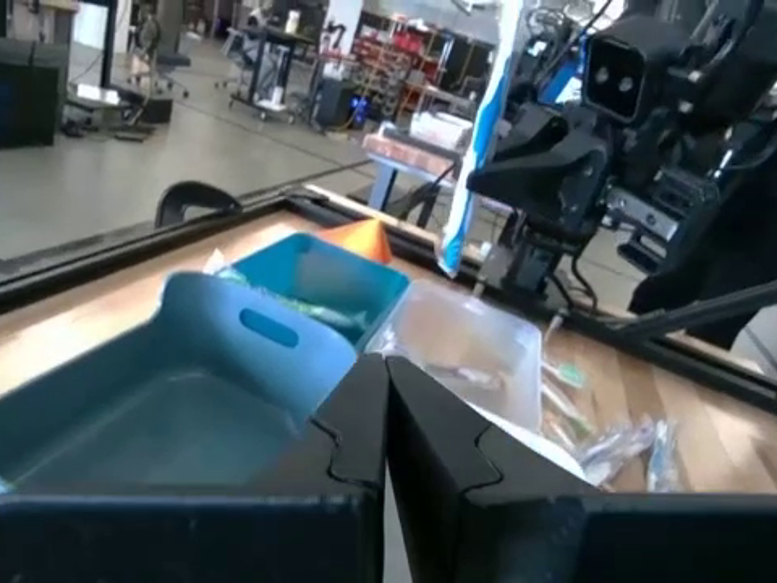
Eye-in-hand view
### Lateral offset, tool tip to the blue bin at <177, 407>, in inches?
About 4.6in left.

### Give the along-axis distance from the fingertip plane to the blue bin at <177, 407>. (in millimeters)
The blue bin at <177, 407> is 210mm ahead.

